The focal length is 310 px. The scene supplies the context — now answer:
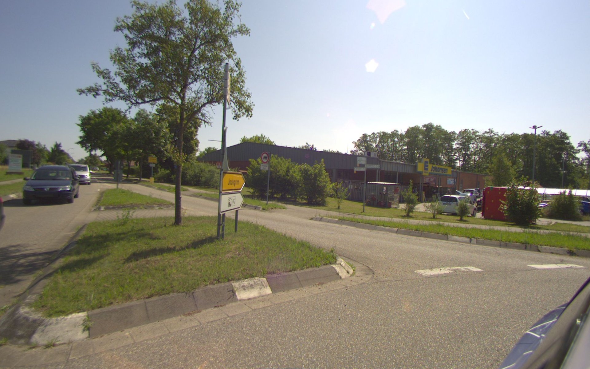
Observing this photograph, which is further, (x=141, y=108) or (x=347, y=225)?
(x=347, y=225)

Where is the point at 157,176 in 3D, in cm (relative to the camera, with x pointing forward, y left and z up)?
(4888, 2141, 77)

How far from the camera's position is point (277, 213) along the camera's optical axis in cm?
1374

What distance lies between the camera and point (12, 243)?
241 inches

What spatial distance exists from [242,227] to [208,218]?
1.64 m

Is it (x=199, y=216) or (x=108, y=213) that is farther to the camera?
(x=108, y=213)

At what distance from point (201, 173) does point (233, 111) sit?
106 feet

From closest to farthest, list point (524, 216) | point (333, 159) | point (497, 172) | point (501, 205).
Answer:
point (524, 216), point (501, 205), point (497, 172), point (333, 159)

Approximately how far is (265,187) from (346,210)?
7714mm

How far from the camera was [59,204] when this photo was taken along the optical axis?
1273 centimetres

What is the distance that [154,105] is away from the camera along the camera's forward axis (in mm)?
7821

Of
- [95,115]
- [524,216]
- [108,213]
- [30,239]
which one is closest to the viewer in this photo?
[30,239]

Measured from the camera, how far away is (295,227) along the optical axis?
9730mm

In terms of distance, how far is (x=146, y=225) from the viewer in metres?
7.31

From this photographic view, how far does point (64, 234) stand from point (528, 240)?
12.4 metres

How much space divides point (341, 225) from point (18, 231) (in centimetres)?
934

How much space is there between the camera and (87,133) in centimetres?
6638

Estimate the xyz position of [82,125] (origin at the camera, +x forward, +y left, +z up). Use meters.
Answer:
(67.36, 46.13, 11.69)

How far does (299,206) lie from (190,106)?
480 inches

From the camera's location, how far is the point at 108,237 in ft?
19.9

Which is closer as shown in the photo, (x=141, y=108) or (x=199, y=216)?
(x=141, y=108)

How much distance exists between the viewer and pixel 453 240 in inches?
371

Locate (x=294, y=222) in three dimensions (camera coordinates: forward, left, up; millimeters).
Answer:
(11004, -125, -1428)
